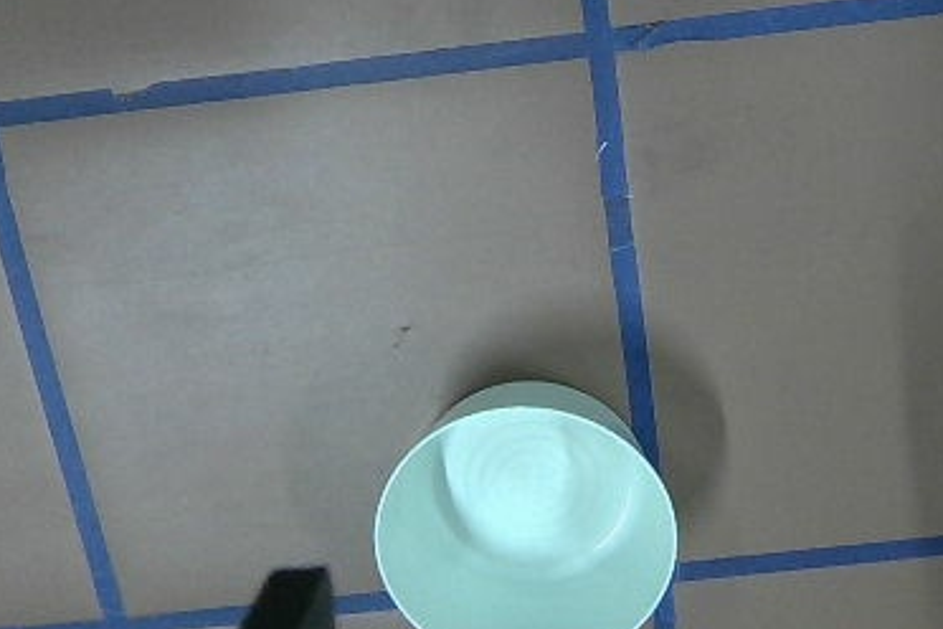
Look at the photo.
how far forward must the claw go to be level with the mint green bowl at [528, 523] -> 33.4 cm ahead.
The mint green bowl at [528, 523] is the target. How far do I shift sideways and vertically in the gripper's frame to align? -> Aligning the claw with the mint green bowl at [528, 523] in the end effector's frame takes 4.3 cm to the left and 13.5 cm down.
